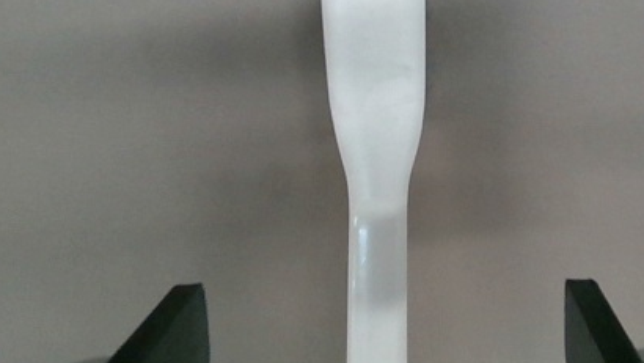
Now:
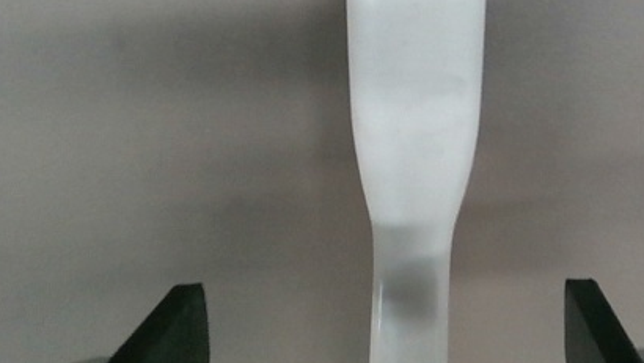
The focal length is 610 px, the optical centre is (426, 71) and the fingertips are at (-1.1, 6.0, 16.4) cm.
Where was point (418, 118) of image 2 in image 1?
[379, 96]
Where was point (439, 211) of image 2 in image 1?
[398, 167]
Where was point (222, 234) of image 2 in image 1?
[229, 203]
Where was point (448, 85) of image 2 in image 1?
[398, 72]
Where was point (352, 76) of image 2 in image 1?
[328, 68]
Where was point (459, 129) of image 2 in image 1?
[409, 106]
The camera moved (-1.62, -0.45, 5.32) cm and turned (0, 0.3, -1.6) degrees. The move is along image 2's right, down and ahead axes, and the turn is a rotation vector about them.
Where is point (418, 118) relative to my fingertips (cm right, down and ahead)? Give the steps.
Match in image 1: (379, 96)
Lens distortion: small
With the camera's turn undone = (379, 96) rotated by (0, -0.3, 1.6) degrees = (375, 95)
Disparity in x = 375 - 418 = -43 px
Pixels from centre = 375 - 426 = -51 px
Depth = (focal length * move right - pixels from centre * move ahead) / disparity = (610 * (-1.62) - (-51) * 5.32) / (-43) = (-988.2 - (-271.32)) / (-43) = -716.88 / (-43) = 16.7 cm
Right of the camera = (x - centre x) * depth / focal length = (418 - 426) * 16.7 / 610 = -0.2 cm
Down from the camera = (y - centre y) * depth / focal length = (118 - 71) * 16.7 / 610 = 1.3 cm
Offset = (right, down, depth) - fingertips = (-0.2, 1.3, 16.7) - (-1.1, 6.0, 16.4) = (0.9, -4.7, 0.3) cm
Would closing now pinch that exact spot? no
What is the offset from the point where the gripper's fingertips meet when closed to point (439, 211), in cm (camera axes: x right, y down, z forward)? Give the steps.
Match in image 1: (398, 167)
Lens distortion: small
With the camera's turn undone = (398, 167) rotated by (0, -0.3, 1.6) degrees = (392, 166)
Disparity in x = 392 - 439 = -47 px
Pixels from centre = 392 - 426 = -34 px
Depth = (focal length * move right - pixels from centre * move ahead) / disparity = (610 * (-1.62) - (-34) * 5.32) / (-47) = (-988.2 - (-180.88)) / (-47) = -807.32 / (-47) = 17.2 cm
Right of the camera = (x - centre x) * depth / focal length = (439 - 426) * 17.2 / 610 = 0.4 cm
Down from the camera = (y - centre y) * depth / focal length = (211 - 71) * 17.2 / 610 = 3.9 cm
Offset = (right, down, depth) - fingertips = (0.4, 3.9, 17.2) - (-1.1, 6.0, 16.4) = (1.5, -2.1, 0.8) cm
Would closing now pinch that exact spot? no
